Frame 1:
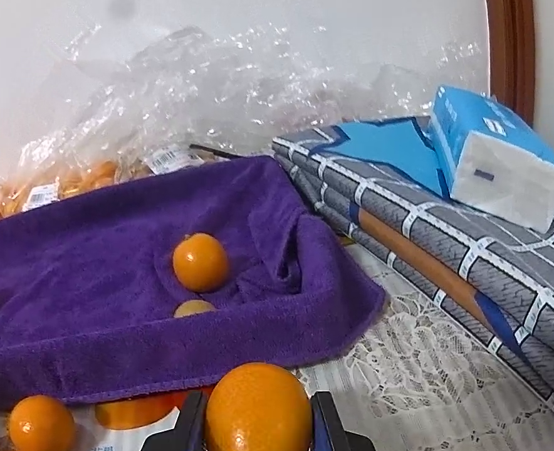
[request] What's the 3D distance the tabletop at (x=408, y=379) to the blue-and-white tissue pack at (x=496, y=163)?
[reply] Approximately 6.3 in.
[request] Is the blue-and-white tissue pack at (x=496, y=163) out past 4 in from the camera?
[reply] Yep.
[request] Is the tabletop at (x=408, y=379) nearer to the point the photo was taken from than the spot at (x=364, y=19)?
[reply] Yep.
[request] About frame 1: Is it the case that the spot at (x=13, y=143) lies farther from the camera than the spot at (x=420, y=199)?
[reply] Yep.
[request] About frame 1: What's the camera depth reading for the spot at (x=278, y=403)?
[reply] Approximately 3.9 in.
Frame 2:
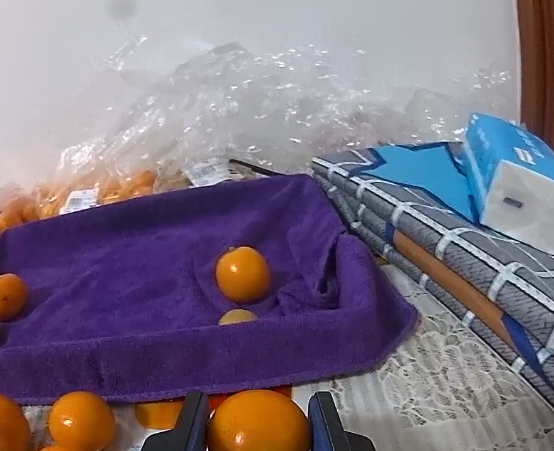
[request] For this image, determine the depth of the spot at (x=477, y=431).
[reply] Approximately 5.6 in.
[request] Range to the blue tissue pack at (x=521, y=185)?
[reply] Approximately 9.2 in.
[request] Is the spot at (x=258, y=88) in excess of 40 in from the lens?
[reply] Nope.
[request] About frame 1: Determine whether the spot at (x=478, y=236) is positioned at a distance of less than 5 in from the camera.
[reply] Nope.
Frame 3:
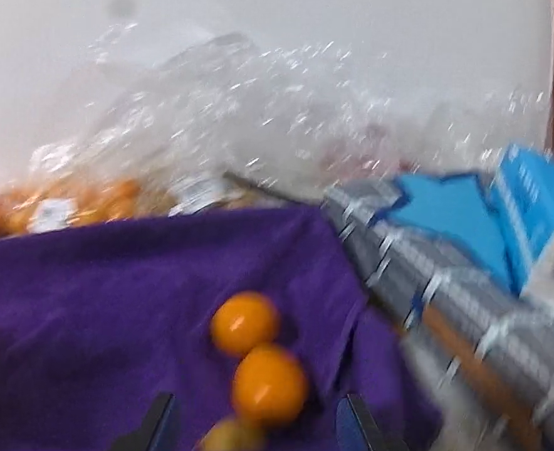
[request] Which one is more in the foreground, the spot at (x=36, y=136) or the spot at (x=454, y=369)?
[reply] The spot at (x=454, y=369).
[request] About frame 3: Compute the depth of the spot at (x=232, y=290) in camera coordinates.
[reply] Approximately 9.5 in.
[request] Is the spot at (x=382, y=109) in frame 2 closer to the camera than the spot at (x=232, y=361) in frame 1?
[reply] Nope.
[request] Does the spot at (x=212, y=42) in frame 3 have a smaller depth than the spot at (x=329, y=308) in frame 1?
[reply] Nope.
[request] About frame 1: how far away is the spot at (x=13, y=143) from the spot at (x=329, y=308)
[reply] Approximately 19.6 in.
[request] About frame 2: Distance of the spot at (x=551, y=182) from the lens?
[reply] Approximately 8.7 in.
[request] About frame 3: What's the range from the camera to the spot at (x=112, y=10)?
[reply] Approximately 14.2 in.
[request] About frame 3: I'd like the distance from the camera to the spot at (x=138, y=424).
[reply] Approximately 6.4 in.
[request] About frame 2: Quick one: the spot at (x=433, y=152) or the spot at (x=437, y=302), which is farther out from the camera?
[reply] The spot at (x=433, y=152).
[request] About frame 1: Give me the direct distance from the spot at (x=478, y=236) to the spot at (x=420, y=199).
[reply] Approximately 1.8 in.
